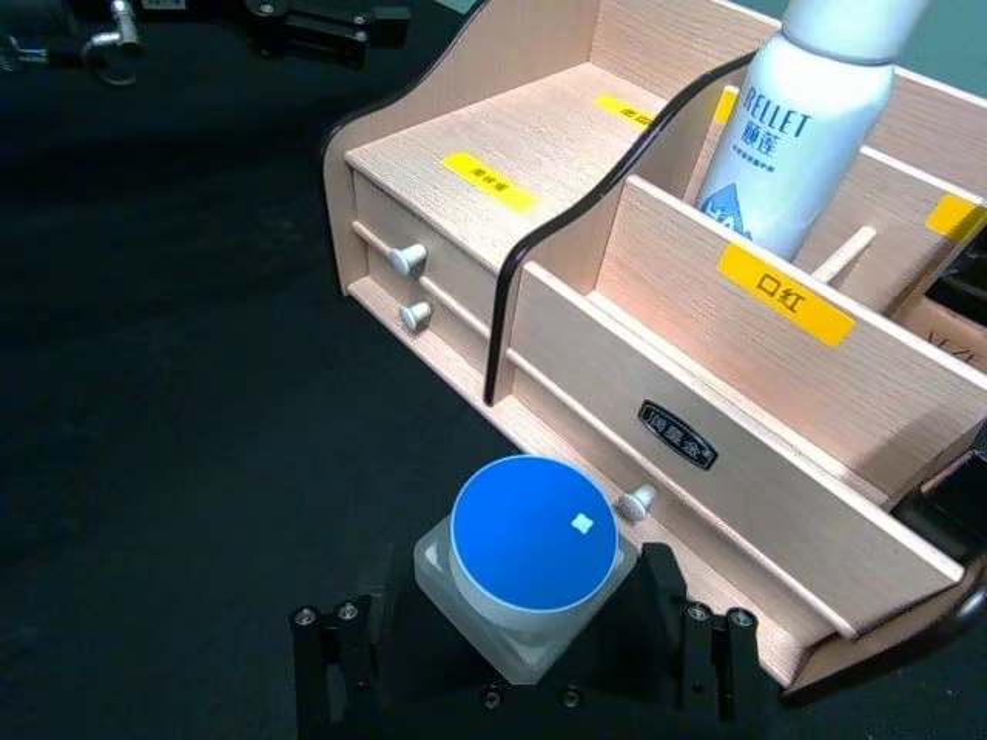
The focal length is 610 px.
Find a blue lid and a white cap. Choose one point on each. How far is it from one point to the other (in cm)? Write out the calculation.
Blue lid: pixel (532, 523), depth ≈ 19.3 cm
White cap: pixel (869, 31), depth ≈ 16.8 cm
Difference in the image plane ≈ 17.0 cm
Depth difference = 19.3 - 16.8 = 2.5 cm
Straight-line distance = √(difference in the image plane² + depth difference²) = √(17.0² + 2.5²) = 17.2 cm
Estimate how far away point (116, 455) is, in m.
0.257
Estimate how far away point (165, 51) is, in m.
0.494
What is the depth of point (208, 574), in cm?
22.8
